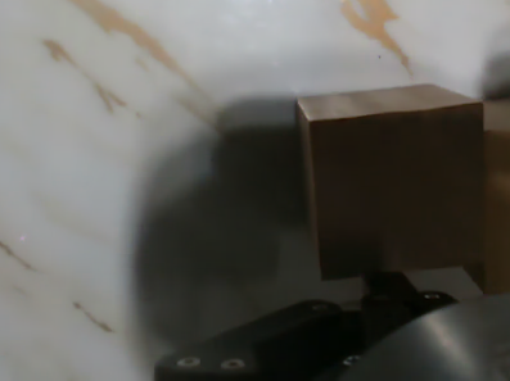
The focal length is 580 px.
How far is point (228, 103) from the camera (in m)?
0.247
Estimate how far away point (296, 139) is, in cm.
25.3
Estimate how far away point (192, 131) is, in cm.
24.9
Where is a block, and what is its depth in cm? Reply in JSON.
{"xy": [393, 139], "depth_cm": 17.5}
